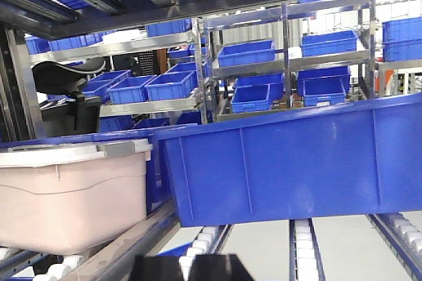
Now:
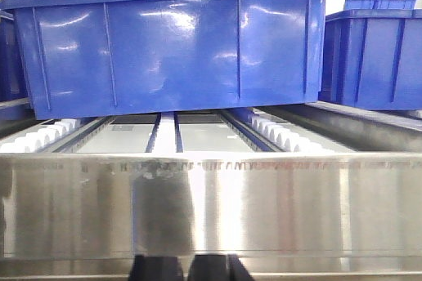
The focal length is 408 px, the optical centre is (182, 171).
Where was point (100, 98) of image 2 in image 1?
[237, 208]
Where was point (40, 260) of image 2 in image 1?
out of view
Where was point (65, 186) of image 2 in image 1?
out of view
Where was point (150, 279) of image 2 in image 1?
on the gripper
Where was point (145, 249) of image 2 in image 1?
out of view
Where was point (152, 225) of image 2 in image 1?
out of view
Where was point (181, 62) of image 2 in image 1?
[316, 173]
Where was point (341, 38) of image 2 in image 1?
out of view
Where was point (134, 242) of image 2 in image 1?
out of view
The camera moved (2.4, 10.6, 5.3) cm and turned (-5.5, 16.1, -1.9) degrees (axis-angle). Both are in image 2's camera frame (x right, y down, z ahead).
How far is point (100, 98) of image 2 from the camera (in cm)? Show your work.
Same point in image 1: (237, 208)
Lens distortion: small
With the camera's turn undone = (237, 208) rotated by (5.5, -16.1, 1.9) degrees = (121, 168)
Shift in y = 168 − 98 = 70 px
Pixels from centre = 168 − 171 = -3 px
Depth = (focal length × move down − pixels from centre × move ahead) ÷ shift = (408 × 10.6 − (-3) × 5.3) ÷ 70 = (4324.8 − (-15.9)) ÷ 70 = 4340.7 ÷ 70 = 62.0 cm
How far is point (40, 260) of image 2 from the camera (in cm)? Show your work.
Same point in image 1: out of view, so can't triangulate
Depth by eye ≈ 25.0 cm
